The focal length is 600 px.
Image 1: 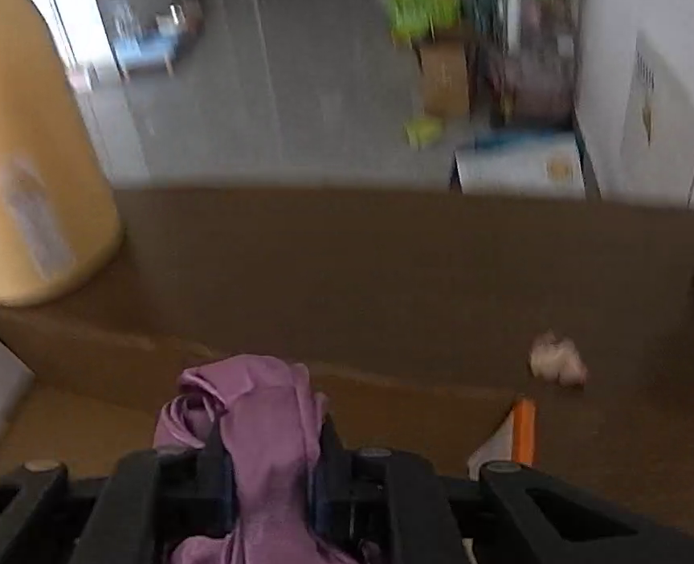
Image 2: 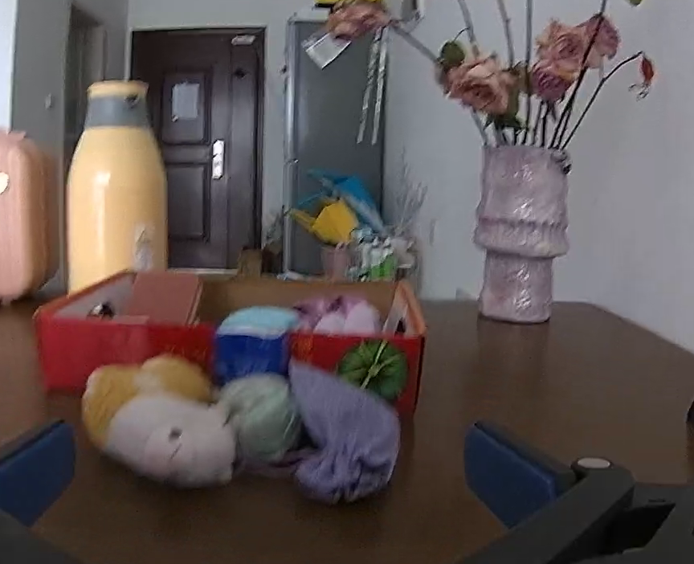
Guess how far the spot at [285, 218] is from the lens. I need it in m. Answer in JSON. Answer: {"estimate_m": 3.39}
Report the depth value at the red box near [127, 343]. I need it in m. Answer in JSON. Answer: {"estimate_m": 0.46}
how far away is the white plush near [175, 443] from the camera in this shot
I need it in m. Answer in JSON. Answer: {"estimate_m": 0.32}
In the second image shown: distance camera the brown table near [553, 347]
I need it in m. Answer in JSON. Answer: {"estimate_m": 0.69}
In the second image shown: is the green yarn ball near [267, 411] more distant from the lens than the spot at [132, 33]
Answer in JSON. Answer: {"estimate": false}
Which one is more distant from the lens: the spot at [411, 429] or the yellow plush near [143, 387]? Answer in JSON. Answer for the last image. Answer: {"estimate": "spot at [411, 429]"}
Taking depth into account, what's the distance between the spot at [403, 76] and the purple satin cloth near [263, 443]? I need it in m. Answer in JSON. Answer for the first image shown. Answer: {"estimate_m": 2.36}
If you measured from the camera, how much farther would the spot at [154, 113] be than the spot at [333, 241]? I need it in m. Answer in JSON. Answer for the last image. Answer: {"estimate_m": 1.78}
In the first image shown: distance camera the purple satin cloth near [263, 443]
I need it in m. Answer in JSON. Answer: {"estimate_m": 0.12}
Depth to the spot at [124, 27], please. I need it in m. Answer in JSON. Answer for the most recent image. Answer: {"estimate_m": 4.43}
